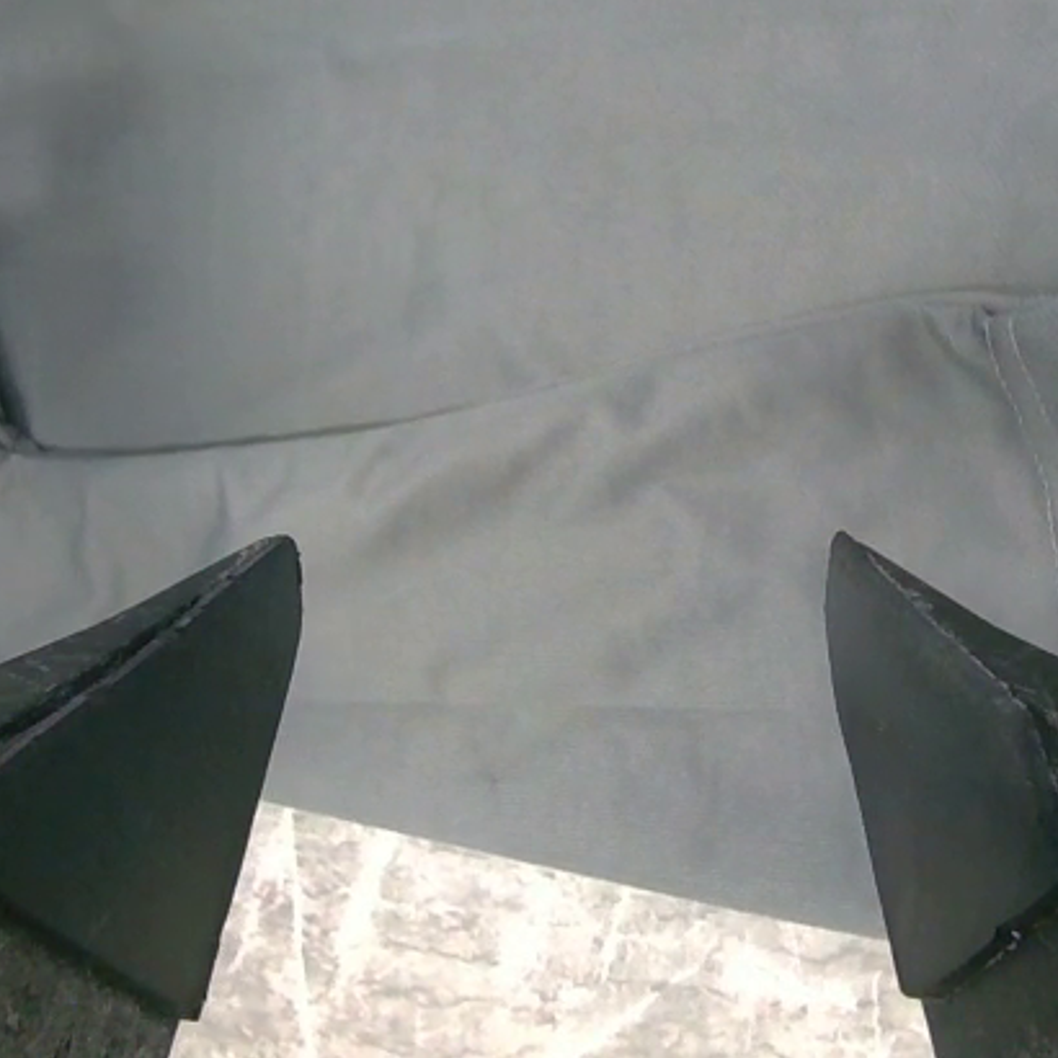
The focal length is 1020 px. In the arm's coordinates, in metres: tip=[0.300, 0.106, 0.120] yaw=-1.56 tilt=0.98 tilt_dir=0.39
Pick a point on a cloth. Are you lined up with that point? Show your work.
Cloth: pixel (679, 205)
Going straight down, the gripper lands at: (796, 518)
Error right in the picture ≈ -0.031 m
Error up in the picture ≈ 0.079 m
Picture right, in the arm's axes = (cos(yaw), sin(yaw)) = (cos(-1.56), sin(-1.56)) = (0.011, -1.000)
Picture up, in the arm's axes = (-sin(yaw), cos(yaw)) = (1.000, 0.011)
Move = error right * picture right + error up * picture up = -0.031 * (0.011, -1.000) + 0.079 * (1.000, 0.011) = (0.079, 0.032) m
Goal = tip + move = (0.300, 0.106) + (0.079, 0.032) = (0.379, 0.138) m
Length of the move = sqrt(0.079^2 + 0.032^2) = 0.085 m
Lined up (within 0.02 m)? 0.085 >= 0.02, so no
